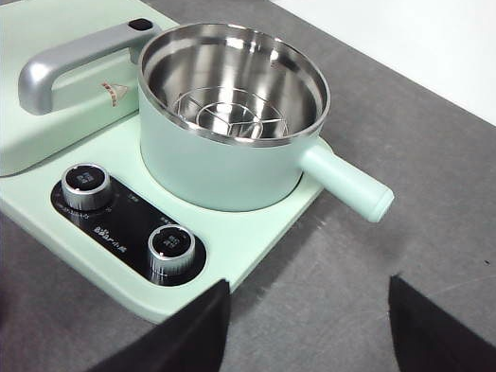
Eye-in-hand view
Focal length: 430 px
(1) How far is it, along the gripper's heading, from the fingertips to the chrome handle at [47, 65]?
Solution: About 23.4 cm
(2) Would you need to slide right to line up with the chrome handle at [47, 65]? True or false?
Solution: False
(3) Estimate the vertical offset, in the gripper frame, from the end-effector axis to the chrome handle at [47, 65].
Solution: 4.2 cm up
